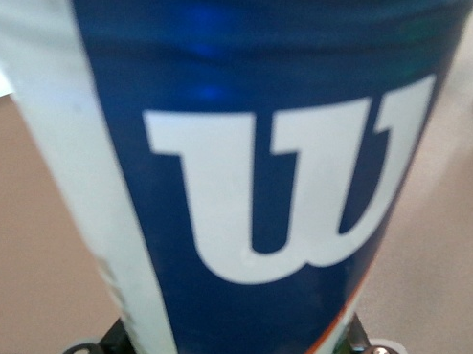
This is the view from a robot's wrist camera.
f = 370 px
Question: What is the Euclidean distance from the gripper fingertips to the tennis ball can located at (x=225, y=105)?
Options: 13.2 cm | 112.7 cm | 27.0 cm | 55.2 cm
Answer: 13.2 cm

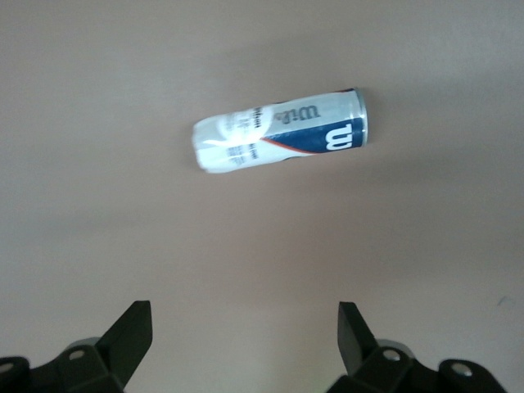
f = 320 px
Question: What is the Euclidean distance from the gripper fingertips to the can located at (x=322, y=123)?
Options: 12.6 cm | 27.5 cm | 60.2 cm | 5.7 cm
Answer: 27.5 cm

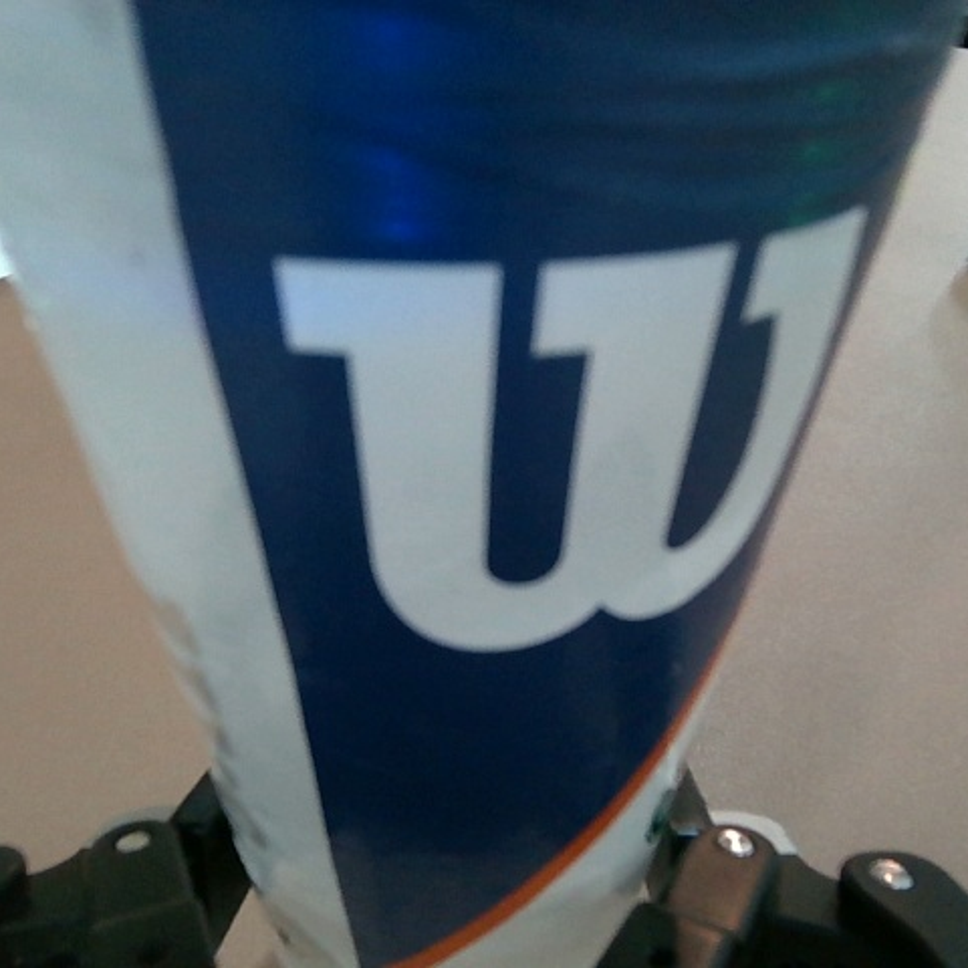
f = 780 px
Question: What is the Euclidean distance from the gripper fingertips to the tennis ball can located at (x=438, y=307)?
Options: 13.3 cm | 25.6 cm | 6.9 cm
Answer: 13.3 cm

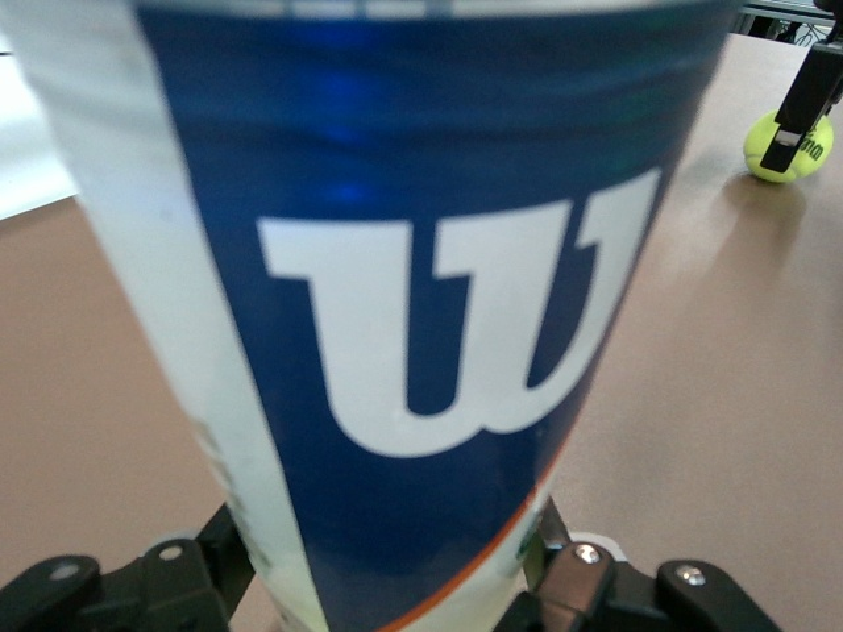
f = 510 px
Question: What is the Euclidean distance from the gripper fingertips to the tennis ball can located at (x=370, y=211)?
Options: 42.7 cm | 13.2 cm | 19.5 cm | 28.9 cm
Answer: 13.2 cm

